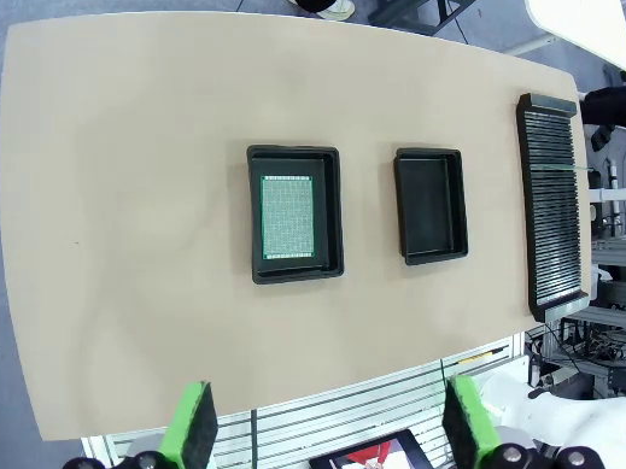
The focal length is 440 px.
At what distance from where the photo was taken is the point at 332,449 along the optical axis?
824 millimetres

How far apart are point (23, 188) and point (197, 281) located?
10.92 inches

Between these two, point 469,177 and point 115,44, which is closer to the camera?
point 115,44

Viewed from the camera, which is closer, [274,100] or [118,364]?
[118,364]

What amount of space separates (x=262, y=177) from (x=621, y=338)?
2.036 meters

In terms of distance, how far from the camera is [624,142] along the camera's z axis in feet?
8.307

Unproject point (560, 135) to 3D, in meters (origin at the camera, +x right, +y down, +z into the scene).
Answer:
(0.554, -0.229, 0.852)

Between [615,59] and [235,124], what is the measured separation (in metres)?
1.181

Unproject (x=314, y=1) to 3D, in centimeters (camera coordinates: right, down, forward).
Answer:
(-0.2, -87.7, 147.5)

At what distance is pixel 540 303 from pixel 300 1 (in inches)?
52.96

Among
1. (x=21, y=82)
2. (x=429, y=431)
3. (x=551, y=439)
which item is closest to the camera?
(x=21, y=82)

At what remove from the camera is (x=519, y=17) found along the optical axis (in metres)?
2.083

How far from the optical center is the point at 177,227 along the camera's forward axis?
0.573 m

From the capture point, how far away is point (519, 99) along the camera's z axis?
2.706 ft

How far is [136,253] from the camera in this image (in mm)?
552

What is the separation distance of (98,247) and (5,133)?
21.2 centimetres

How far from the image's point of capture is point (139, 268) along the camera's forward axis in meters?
0.554

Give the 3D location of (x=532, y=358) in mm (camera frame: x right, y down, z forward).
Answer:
(1175, 658, 2053)

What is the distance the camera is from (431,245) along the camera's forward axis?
738 millimetres

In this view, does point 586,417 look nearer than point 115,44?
No

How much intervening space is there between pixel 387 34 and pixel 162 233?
19.69 inches

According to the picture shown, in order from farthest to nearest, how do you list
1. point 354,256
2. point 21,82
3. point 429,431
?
point 429,431 > point 354,256 > point 21,82

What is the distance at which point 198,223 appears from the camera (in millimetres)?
584
